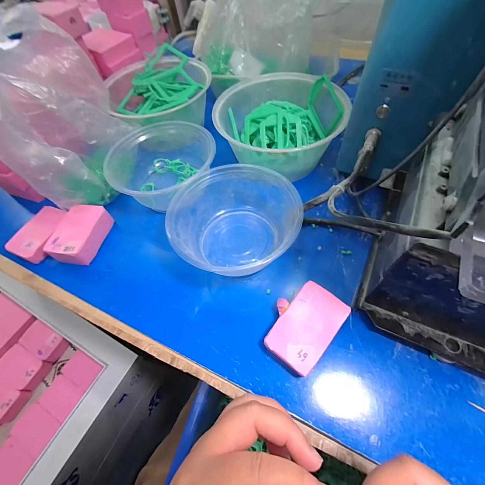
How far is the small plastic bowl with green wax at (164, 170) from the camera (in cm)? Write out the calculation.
Endpoints: (125, 194), (196, 124)
Physical size ≈ 13.6 cm
Size in pixels = √((196 - 125)² + (194 - 124)²) = 100 px
Focal length ≈ 250 px
Depth = focal length · physical size / size in pixels = 250 · 13.6 / 100 = 34.0 cm
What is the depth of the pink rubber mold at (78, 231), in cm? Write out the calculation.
Endpoints: (101, 206), (62, 262)
Physical size ≈ 8.5 cm
Size in pixels = √((101 - 62)² + (262 - 206)²) = 68 px
Depth = focal length · physical size / size in pixels = 250 · 8.5 / 68 = 31.2 cm
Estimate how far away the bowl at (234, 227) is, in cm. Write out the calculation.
Endpoints: (164, 218), (303, 218)
Physical size ≈ 15.6 cm
Size in pixels = 303 - 164 = 139 px
Depth = focal length · physical size / size in pixels = 250 · 15.6 / 139 = 28.1 cm
